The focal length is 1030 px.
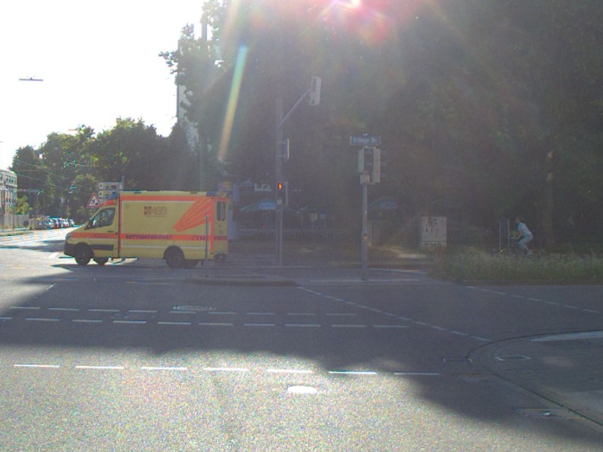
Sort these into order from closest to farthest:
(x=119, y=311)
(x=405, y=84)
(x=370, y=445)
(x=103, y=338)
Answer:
(x=370, y=445) → (x=103, y=338) → (x=119, y=311) → (x=405, y=84)

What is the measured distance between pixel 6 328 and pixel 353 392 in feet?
21.7

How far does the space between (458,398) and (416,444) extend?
2.30 metres

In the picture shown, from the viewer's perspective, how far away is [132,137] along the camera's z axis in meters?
74.4

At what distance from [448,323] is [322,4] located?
29.7m

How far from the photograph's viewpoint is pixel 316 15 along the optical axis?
151ft

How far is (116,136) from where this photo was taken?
7743 centimetres

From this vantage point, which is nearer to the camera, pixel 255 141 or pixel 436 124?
pixel 436 124

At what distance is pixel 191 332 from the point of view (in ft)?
48.8

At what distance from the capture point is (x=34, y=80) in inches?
2148

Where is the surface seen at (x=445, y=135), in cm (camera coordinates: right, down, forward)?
(628, -378, 4622)

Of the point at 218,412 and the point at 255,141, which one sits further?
the point at 255,141

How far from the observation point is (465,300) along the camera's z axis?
20.8m

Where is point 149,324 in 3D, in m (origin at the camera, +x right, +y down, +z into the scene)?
(-2.35, 1.46, 15.85)

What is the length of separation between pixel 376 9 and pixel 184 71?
1211cm

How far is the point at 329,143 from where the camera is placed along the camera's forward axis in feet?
144

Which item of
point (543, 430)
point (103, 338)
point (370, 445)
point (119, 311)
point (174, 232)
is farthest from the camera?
point (174, 232)

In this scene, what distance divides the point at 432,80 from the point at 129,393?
34427 mm

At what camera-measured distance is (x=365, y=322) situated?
16.9m

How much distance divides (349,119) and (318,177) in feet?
13.8

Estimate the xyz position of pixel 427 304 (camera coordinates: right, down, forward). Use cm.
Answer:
(238, 142, 2005)

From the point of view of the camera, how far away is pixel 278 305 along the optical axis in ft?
64.3

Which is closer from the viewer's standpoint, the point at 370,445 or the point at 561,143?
the point at 370,445
